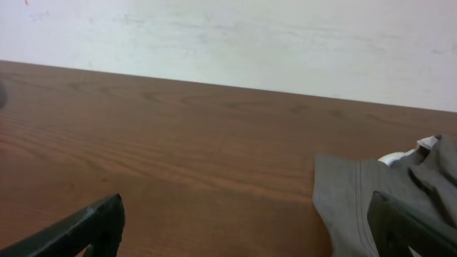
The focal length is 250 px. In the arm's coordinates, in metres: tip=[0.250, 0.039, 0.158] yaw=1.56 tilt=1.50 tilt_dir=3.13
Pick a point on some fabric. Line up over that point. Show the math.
Fabric: at (429, 179)
Spot straight below the gripper: below the picture
Error right in the picture: about 0.240 m
Error up in the picture: about 0.181 m
Picture right, in the arm's axes = (cos(yaw), sin(yaw)) = (cos(1.56), sin(1.56)) = (0.011, 1.000)
Picture up, in the arm's axes = (-sin(yaw), cos(yaw)) = (-1.000, 0.011)
Move = error right * picture right + error up * picture up = 0.240 * (0.011, 1.000) + 0.181 * (-1.000, 0.011) = (-0.178, 0.242) m
Target = tip + move = (0.250, 0.039) + (-0.178, 0.242) = (0.072, 0.281) m
Length of the move = sqrt((-0.178)^2 + 0.242^2) = 0.300 m
Lined up to begin with (within 0.02 m)? 0.300 >= 0.02, so no
